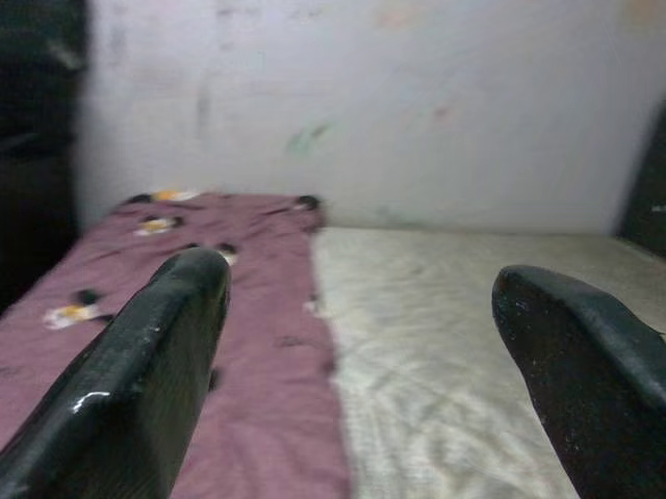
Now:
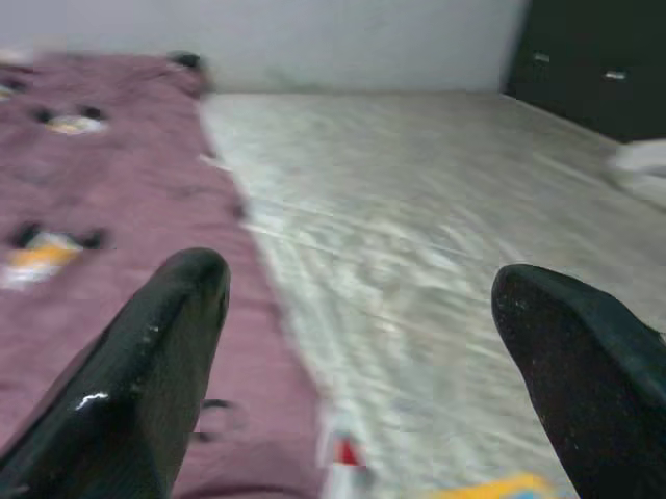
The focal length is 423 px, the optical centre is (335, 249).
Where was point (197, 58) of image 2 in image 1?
[316, 201]
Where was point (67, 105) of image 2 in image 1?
[210, 240]
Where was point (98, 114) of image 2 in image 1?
[231, 250]
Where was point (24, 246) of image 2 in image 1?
hidden
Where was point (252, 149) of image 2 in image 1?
[351, 292]
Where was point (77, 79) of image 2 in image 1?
[222, 216]
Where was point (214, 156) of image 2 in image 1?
[317, 297]
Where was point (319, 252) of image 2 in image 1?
[395, 419]
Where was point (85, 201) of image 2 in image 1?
hidden
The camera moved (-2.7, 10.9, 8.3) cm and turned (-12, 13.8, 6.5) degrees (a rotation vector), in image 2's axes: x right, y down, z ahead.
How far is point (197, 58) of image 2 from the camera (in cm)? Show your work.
Same point in image 1: (316, 201)
Lens distortion: small
Without the rotation = (316, 201) rotated by (12, -13.8, -6.5) degrees = (196, 112)
Disparity in y = 112 - 58 = 54 px
Pixels from centre = 112 - 249 = -137 px
Depth = (focal length · move down - pixels from centre · move ahead) / disparity = (423 · 10.9 - (-137) · 8.3) / 54 = (4610.7 - (-1137.1)) / 54 = 5747.8 / 54 = 106.4 cm
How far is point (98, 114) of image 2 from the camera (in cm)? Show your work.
Same point in image 1: (231, 250)
Lens distortion: small
Without the rotation = (231, 250) rotated by (12, -13.8, -6.5) degrees = (106, 175)
Disparity in y = 175 - 114 = 61 px
Pixels from centre = 175 - 249 = -74 px
Depth = (focal length · move down - pixels from centre · move ahead) / disparity = (423 · 10.9 - (-74) · 8.3) / 61 = (4610.7 - (-614.2)) / 61 = 5224.9 / 61 = 85.7 cm
